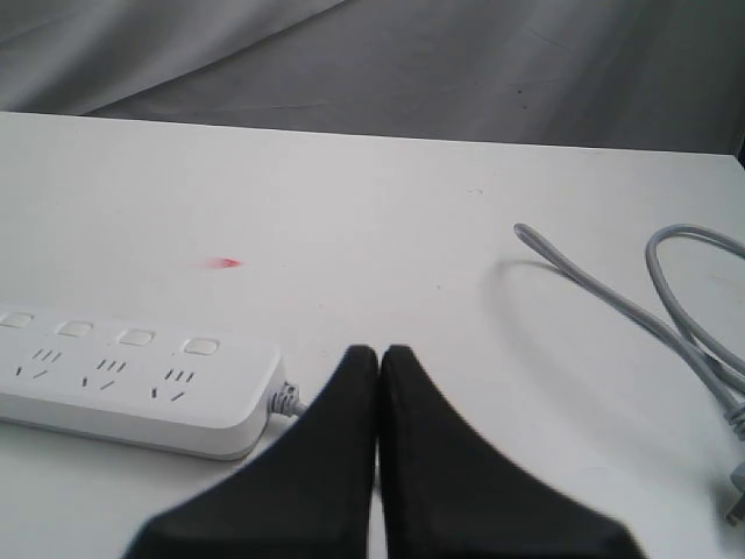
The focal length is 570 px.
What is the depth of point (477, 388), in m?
0.359
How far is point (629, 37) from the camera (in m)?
1.104
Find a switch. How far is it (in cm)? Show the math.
Pixel: (198, 346)
Edge pixels: (184, 347), (217, 347)
Apparent span = 217 - 184 = 33 px
Actual span ≈ 1.9 cm
Distance = focal length · actual span / apparent span = 570 · 1.9 / 33 = 32.8 cm
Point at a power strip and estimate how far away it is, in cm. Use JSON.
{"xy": [143, 384], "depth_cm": 32.0}
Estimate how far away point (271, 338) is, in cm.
39.7
